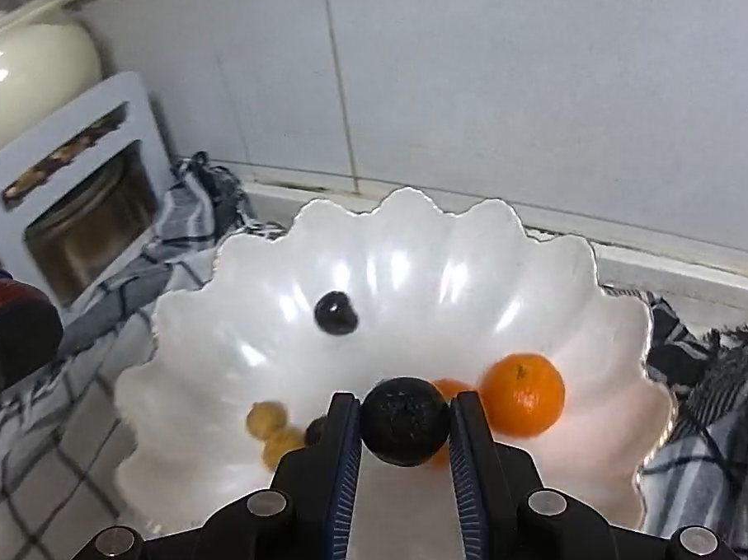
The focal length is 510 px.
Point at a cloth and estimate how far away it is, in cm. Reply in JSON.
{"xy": [735, 419], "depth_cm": 23.3}
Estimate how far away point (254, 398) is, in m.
0.29
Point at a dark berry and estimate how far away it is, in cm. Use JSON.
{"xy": [336, 315], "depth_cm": 32.5}
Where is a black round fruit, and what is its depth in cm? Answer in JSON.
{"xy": [402, 419], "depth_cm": 11.5}
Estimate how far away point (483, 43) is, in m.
0.28
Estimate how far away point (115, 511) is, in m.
0.25
